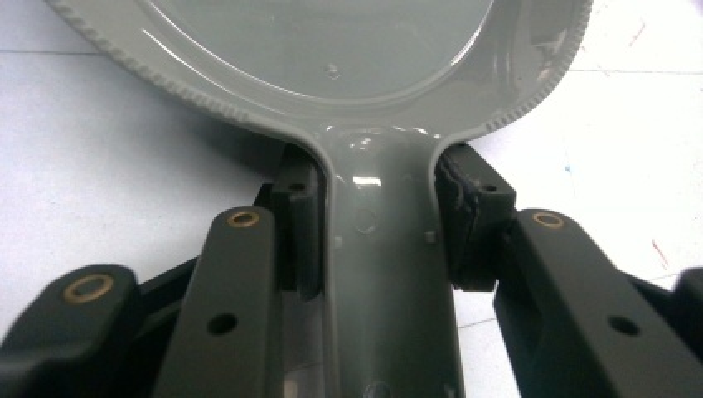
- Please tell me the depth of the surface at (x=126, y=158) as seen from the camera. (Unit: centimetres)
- approx. 9.6 cm
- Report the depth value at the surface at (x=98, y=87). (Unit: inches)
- approx. 3.8 in
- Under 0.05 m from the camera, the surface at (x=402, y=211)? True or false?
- false
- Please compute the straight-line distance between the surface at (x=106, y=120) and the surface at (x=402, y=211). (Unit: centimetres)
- approx. 8.2 cm
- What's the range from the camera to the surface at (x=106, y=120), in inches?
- approx. 3.8 in
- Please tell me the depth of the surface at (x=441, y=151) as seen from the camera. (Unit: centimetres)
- approx. 9.1 cm
